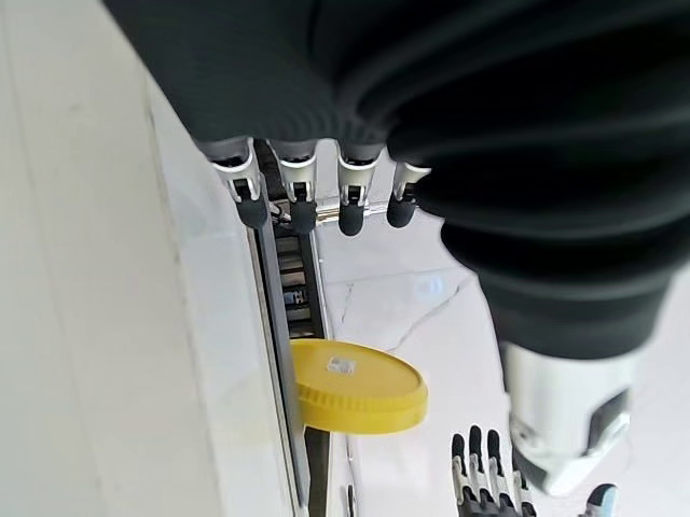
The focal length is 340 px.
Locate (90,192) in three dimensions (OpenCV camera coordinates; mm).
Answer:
(-102, -33, 133)

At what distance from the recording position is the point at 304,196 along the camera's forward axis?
157 mm

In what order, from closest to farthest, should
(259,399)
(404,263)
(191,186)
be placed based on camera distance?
(191,186) < (259,399) < (404,263)

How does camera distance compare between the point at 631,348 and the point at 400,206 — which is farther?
the point at 400,206

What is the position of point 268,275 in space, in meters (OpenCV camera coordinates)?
(-0.052, -0.001, 0.212)

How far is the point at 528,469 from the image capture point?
0.15 metres

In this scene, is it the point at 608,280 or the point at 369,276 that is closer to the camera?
the point at 608,280

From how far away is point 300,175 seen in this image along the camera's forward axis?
143mm

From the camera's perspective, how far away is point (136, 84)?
118mm

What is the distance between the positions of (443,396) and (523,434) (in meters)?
0.66

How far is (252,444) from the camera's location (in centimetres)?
18.1

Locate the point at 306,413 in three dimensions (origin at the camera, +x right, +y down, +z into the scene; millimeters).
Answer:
(-37, 113, 277)

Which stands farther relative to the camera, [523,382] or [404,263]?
[404,263]

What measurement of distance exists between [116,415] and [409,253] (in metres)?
0.60

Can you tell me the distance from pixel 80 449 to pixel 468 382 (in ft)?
2.32

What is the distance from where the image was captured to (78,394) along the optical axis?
0.15 metres

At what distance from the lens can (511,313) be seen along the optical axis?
0.08 metres

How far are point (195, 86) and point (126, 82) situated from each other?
74mm

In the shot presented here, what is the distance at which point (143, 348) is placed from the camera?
13.9 cm

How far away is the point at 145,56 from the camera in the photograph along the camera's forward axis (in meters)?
0.06

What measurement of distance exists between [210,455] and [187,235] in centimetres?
9.3

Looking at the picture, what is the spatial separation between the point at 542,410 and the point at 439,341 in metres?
0.63

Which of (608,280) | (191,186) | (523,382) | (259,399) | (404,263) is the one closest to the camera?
(608,280)
